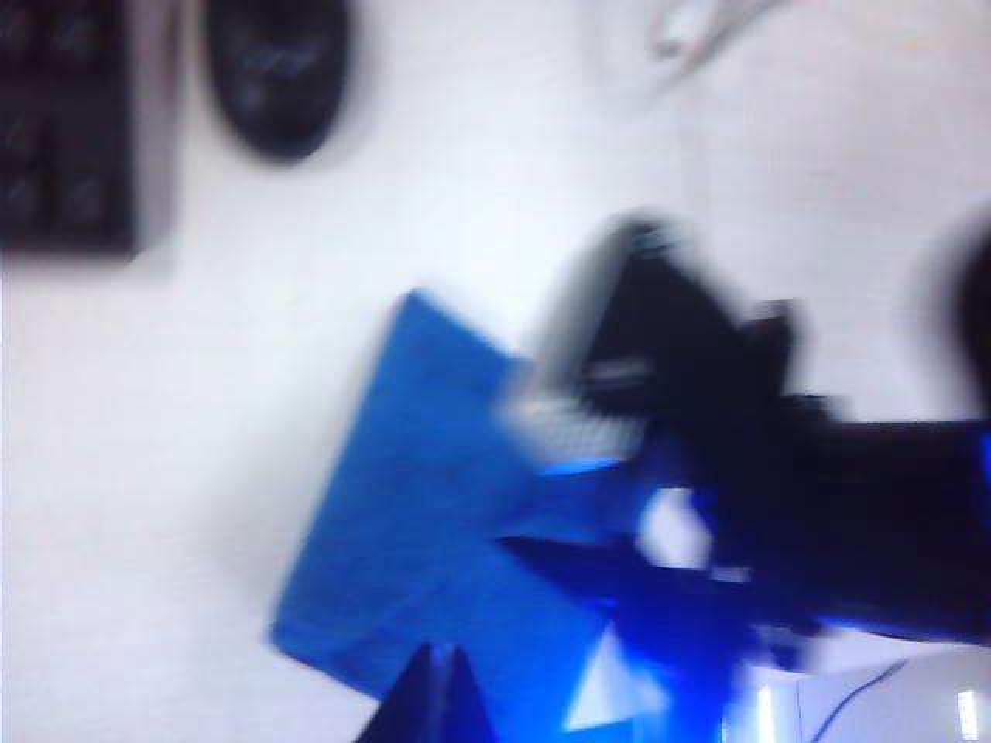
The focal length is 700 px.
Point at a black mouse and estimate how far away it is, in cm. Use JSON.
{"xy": [281, 53], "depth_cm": 28.3}
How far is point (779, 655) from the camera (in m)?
0.205
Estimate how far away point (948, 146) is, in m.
0.502
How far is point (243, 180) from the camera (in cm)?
30.3
